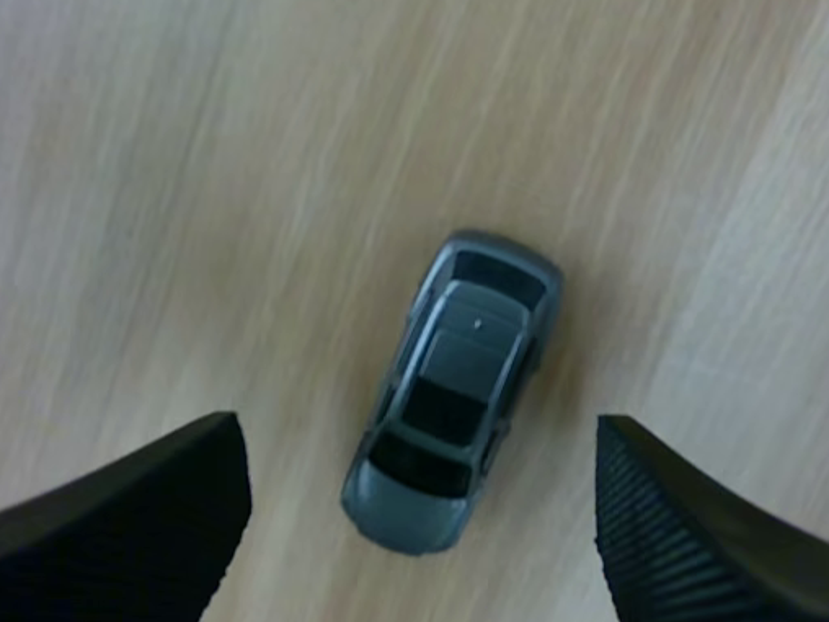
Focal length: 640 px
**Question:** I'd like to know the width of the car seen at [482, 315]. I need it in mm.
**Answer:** 26 mm

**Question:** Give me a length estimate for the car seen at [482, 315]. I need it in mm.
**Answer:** 68 mm

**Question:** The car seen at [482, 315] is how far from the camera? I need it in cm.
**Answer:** 11.9 cm

